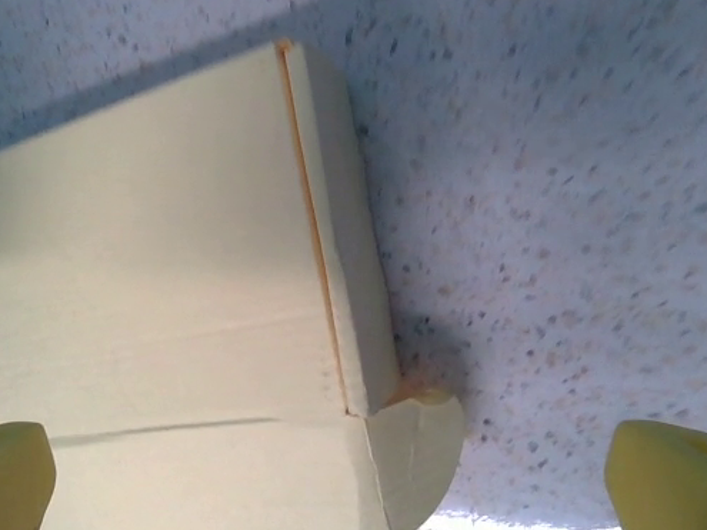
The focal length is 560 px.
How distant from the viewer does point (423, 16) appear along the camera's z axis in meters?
0.174

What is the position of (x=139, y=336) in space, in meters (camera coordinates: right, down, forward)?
(-0.066, 0.022, 0.170)

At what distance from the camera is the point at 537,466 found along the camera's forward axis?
172 mm

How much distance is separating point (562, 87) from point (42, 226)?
17.0 centimetres

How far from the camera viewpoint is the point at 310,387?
0.151 m

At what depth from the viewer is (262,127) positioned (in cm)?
15.1

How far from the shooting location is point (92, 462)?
0.594 feet

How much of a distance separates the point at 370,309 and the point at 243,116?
0.065 m

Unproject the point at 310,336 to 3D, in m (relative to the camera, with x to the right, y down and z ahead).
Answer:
(-0.012, 0.019, 0.149)

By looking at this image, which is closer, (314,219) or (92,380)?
(314,219)

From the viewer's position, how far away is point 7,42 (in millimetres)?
238

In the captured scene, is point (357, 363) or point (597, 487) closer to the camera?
point (357, 363)

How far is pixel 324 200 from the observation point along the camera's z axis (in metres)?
0.145

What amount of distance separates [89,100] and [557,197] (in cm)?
18.6

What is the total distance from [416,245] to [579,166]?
0.053 metres

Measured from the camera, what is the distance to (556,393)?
16.9 centimetres

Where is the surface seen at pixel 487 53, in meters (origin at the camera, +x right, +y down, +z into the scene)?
(0.040, -0.064, 0.169)

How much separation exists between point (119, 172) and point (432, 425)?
12.0cm

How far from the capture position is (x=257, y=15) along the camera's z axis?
0.194 metres

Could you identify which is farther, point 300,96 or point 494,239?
point 494,239

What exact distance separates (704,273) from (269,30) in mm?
155
